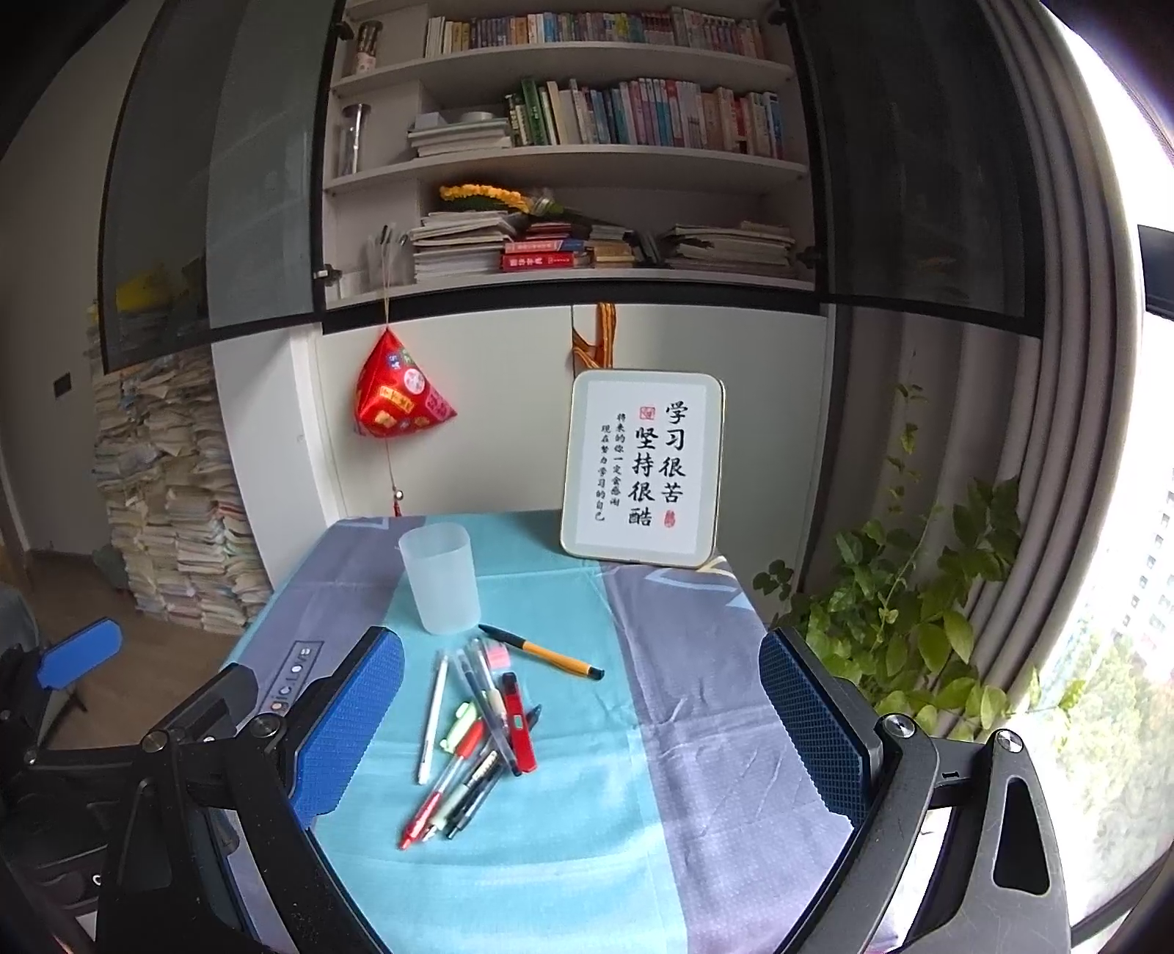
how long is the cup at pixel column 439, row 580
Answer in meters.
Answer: 0.119 m
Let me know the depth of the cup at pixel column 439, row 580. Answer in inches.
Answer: 16.2 in
